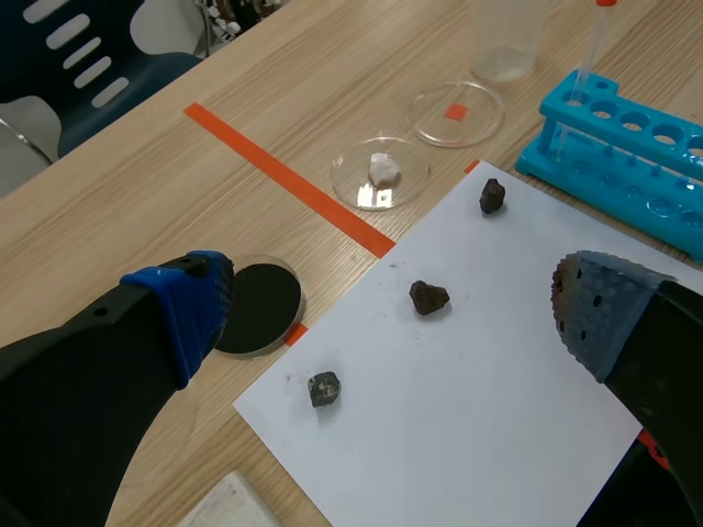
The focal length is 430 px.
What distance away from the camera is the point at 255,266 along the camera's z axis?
365 mm

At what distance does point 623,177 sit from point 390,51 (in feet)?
0.971

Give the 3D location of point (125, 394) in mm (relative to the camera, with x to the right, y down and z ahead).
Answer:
(-42, 22, 78)

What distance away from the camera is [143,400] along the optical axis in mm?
83

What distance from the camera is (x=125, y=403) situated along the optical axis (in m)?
0.078

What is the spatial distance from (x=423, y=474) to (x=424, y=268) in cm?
15.0

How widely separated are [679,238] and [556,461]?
7.34 inches

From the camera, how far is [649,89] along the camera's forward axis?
15.91 inches

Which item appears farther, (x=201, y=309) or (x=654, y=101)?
(x=654, y=101)

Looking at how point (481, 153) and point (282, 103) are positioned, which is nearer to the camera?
point (481, 153)

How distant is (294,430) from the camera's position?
0.293 metres

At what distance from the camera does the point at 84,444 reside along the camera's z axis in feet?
0.225

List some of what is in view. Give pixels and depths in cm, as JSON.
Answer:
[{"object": "sheet", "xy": [472, 417], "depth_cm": 28.1}]

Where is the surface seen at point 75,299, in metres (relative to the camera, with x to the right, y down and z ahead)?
(-0.252, 0.025, 0.385)

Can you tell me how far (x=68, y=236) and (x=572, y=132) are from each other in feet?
1.595

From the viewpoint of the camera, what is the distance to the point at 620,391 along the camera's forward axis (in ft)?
0.303

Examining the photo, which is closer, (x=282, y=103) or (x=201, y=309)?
(x=201, y=309)

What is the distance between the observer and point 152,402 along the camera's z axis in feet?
0.283
